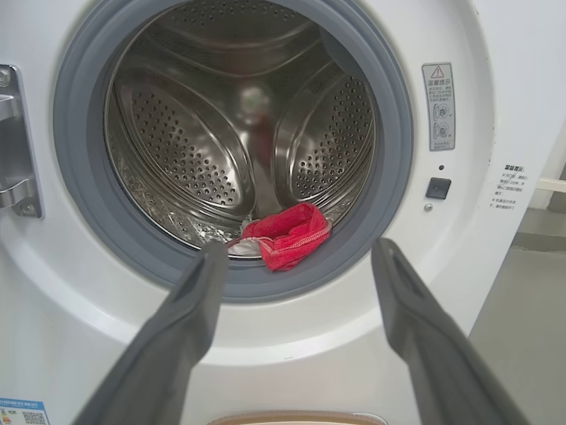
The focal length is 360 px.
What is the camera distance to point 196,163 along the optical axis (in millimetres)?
747

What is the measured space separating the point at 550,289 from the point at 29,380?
136.6 centimetres

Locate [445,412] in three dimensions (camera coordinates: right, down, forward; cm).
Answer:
(2.8, 3.4, 5.9)

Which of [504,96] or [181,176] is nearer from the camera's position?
[504,96]

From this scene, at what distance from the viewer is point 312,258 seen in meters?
0.428

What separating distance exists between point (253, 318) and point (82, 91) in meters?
0.300

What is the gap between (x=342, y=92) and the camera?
25.85 inches

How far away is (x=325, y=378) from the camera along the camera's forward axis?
0.465 metres

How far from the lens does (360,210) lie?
0.400 meters

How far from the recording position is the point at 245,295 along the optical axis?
1.397 feet

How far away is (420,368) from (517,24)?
0.338 m

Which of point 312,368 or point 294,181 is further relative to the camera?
point 294,181

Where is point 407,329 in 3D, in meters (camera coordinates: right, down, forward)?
(0.027, 0.026, 0.077)

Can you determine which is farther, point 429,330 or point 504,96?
point 504,96

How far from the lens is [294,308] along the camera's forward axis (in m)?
0.437

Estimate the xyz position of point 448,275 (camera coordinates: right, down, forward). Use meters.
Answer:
(0.189, 0.072, 0.398)

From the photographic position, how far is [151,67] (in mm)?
663

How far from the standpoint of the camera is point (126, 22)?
0.301 m

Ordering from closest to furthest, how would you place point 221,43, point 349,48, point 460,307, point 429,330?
point 429,330, point 349,48, point 460,307, point 221,43

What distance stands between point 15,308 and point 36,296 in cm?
3.3

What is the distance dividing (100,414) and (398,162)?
344 mm

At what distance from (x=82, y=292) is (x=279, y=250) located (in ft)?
0.753

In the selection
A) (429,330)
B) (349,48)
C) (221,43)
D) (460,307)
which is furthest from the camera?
(221,43)
